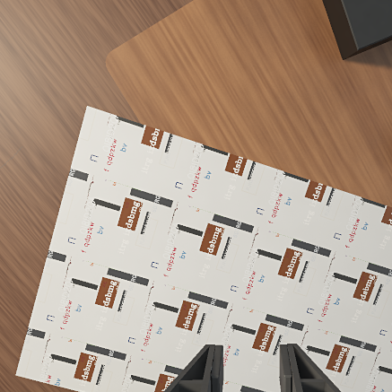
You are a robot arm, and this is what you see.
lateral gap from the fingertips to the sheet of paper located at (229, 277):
left: 1.6 centimeters
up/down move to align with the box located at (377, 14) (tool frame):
up: 14.2 centimeters
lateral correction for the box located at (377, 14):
right
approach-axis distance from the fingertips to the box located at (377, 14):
18.5 centimeters
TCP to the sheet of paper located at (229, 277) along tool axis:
21.2 centimeters
